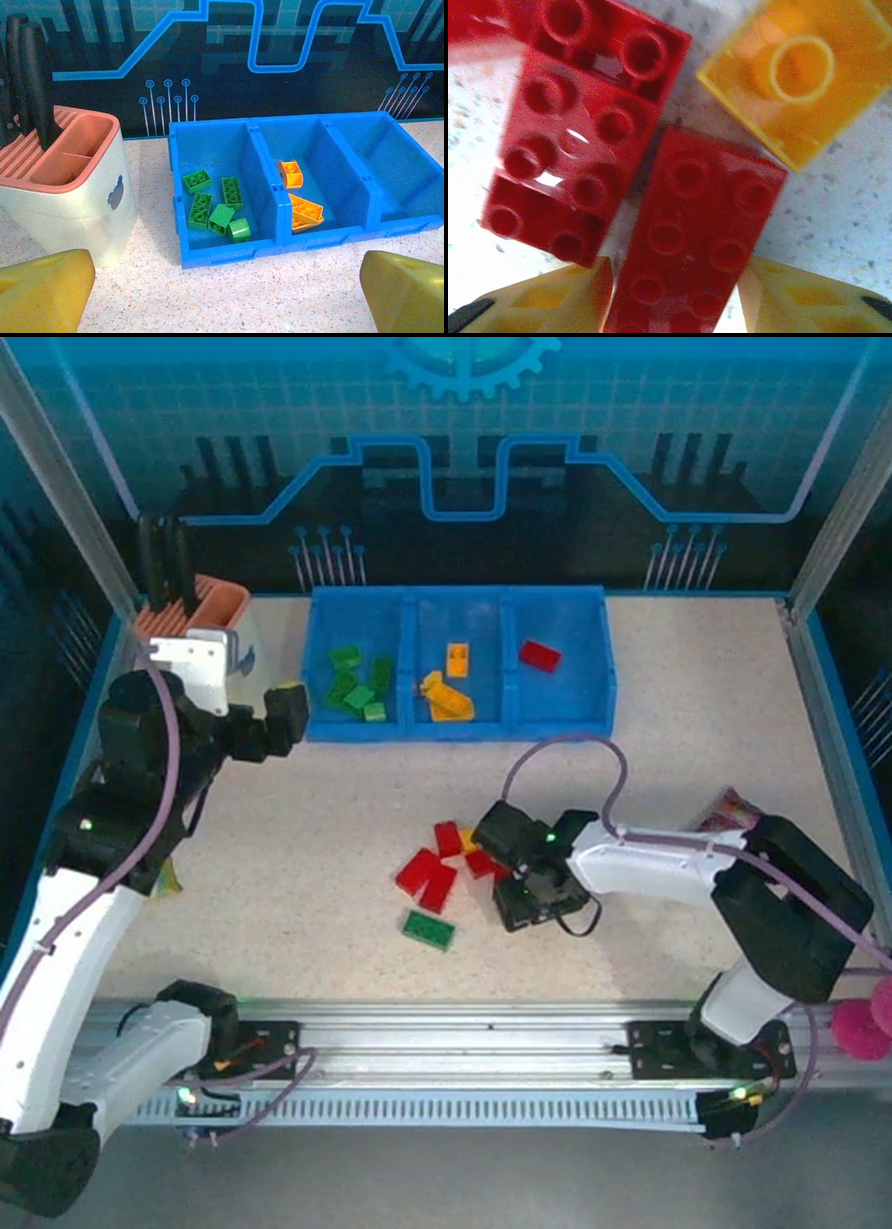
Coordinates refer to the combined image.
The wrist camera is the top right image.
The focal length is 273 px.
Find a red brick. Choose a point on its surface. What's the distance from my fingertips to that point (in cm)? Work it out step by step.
Where the fingertips would meet: pixel (674, 269), depth ≈ 9.3 cm
Red brick: pixel (690, 236), depth ≈ 6.7 cm
Forward = object depth - fingertip depth = 6.7 - 9.3 = -2.6 cm
Right of the fingertips ≈ 0.4 cm
Down from the fingertips ≈ -1.8 cm
Distance = √(forward² + right² + down²) = √((-2.6)² + 0.4² + (-1.8)²) = 3.2 cm
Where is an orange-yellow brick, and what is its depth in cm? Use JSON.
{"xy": [802, 76], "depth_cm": 6.0}
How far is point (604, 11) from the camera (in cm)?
5.8
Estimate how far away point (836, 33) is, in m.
0.057
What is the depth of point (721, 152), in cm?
6.1
